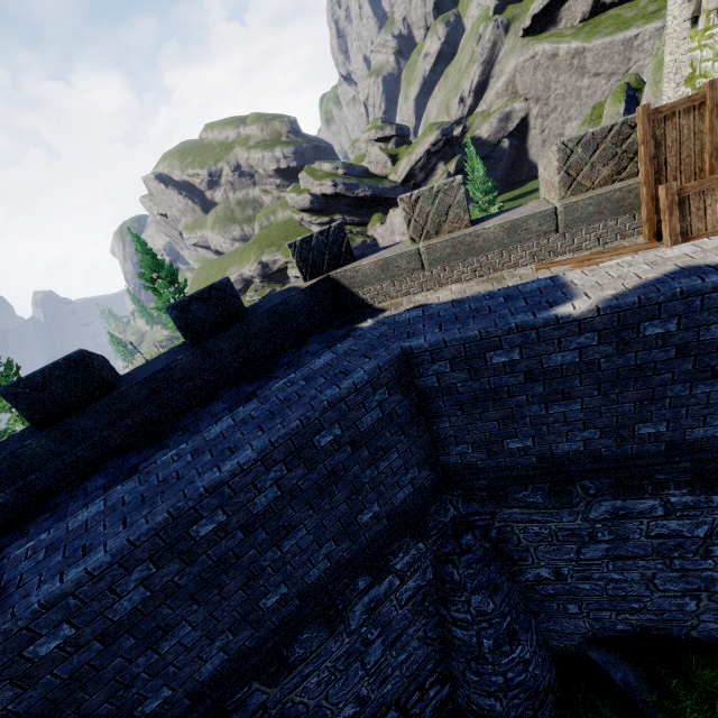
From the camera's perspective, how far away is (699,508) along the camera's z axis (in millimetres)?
5863

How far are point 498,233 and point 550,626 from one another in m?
9.38

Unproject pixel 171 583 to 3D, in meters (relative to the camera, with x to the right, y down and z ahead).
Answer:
(-1.91, 2.28, 3.65)

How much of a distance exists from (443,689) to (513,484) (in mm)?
6773

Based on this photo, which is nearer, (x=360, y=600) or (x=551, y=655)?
(x=360, y=600)

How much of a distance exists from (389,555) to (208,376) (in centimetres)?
492

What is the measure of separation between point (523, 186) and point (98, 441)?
68.8 m

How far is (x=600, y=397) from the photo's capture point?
4453mm

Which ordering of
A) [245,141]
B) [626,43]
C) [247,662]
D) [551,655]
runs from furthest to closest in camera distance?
1. [245,141]
2. [626,43]
3. [551,655]
4. [247,662]

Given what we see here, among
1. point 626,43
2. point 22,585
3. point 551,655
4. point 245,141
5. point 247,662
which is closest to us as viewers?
point 22,585

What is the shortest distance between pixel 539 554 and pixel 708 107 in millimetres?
8342

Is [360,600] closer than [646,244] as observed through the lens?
Yes

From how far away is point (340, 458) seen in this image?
4.43 meters

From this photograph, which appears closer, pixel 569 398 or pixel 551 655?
pixel 569 398

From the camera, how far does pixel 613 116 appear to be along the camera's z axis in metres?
22.8

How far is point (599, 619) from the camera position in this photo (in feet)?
27.0

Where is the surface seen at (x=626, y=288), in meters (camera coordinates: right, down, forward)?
(2.88, -0.75, 3.86)

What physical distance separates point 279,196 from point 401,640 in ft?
273

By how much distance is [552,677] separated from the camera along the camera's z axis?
27.5 ft

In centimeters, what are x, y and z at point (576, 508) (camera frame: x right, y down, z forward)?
(383, 264, 633)

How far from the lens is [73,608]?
10.5ft

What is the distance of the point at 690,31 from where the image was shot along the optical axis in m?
9.07

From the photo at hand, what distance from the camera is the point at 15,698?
313cm
